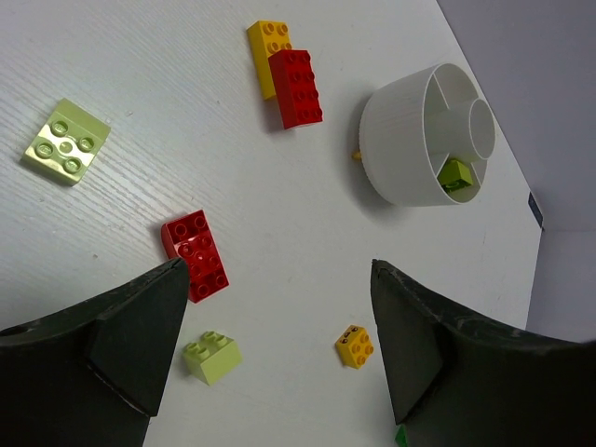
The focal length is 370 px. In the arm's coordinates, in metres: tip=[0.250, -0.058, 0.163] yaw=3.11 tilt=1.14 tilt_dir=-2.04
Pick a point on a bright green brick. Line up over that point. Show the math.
Bright green brick: pixel (71, 137)
Where the gripper would land: (140, 262)
Error right in the image ≈ -0.052 m
Error up in the image ≈ 0.075 m
Image right, in the arm's axes = (cos(yaw), sin(yaw)) = (cos(3.11), sin(3.11)) = (-1.000, 0.032)
Image up, in the arm's axes = (-sin(yaw), cos(yaw)) = (-0.032, -1.000)
Move = error right * image right + error up * image up = -0.052 * (-1.000, 0.032) + 0.075 * (-0.032, -1.000) = (0.050, -0.077) m
New position = tip + move = (0.250, -0.058) + (0.050, -0.077) = (0.300, -0.135) m
Length of the move = sqrt(0.050^2 + (-0.077)^2) = 0.092 m
Lined up before the move (within 0.02 m)? 0.092 >= 0.02, so no
